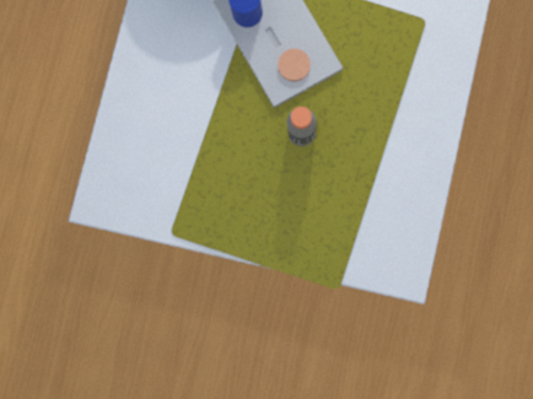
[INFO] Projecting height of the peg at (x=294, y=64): 0.007 m
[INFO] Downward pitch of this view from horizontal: 80 deg
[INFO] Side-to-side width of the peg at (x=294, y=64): 0.051 m
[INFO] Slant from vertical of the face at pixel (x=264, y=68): 90 deg
